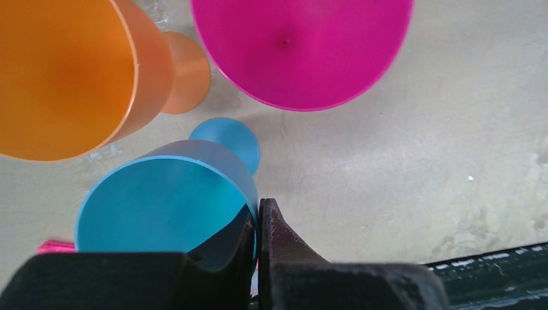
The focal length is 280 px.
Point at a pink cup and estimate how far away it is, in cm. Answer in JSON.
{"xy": [303, 51], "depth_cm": 19.4}
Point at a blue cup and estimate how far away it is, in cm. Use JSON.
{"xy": [172, 196], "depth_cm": 16.8}
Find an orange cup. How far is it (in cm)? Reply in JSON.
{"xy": [94, 70], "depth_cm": 18.1}
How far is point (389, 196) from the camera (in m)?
0.301
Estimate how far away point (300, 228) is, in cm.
30.6
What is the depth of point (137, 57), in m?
0.104
